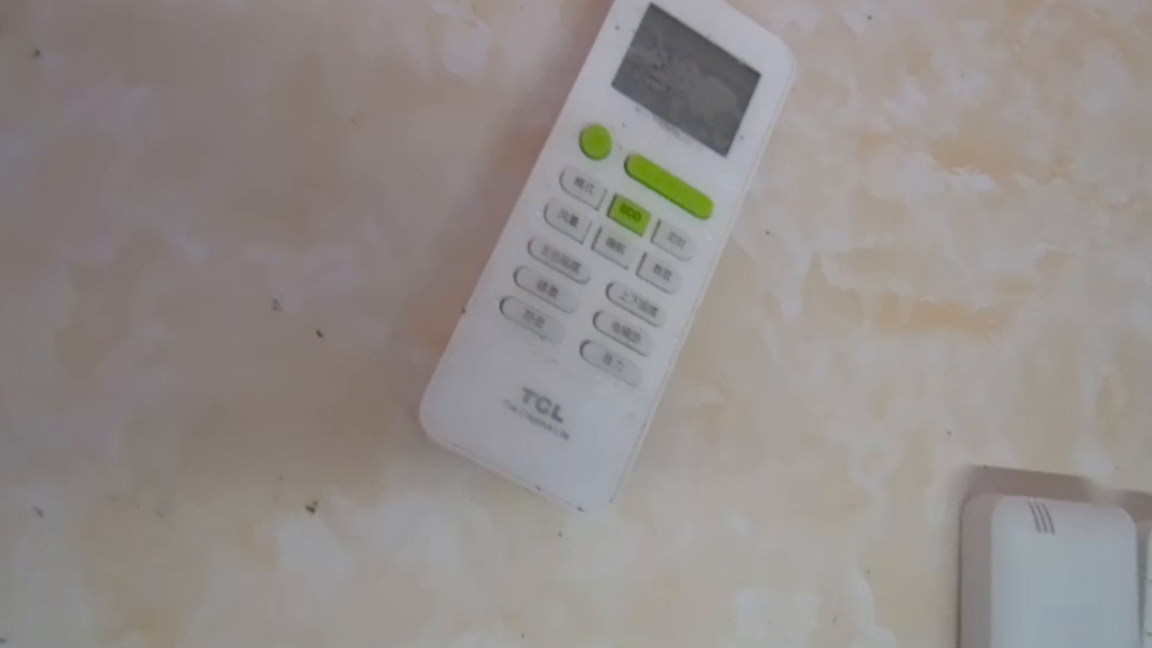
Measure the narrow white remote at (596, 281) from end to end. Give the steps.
Real span ≈ 13.8 cm
Edge pixels: (505, 476), (728, 4)
Span in pixels = √((728 - 505)² + (476 - 4)²) = 522 px
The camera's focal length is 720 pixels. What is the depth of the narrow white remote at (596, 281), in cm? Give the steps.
Depth = focal length × real span / span in pixels = 720 × 13.8 / 522 = 19.0 cm
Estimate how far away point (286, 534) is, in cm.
18.1
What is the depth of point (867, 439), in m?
0.220
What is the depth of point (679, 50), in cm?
20.2
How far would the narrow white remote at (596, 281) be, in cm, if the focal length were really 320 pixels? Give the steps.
Depth = focal length × real span / span in pixels = 320 × 13.8 / 522 = 8.5 cm
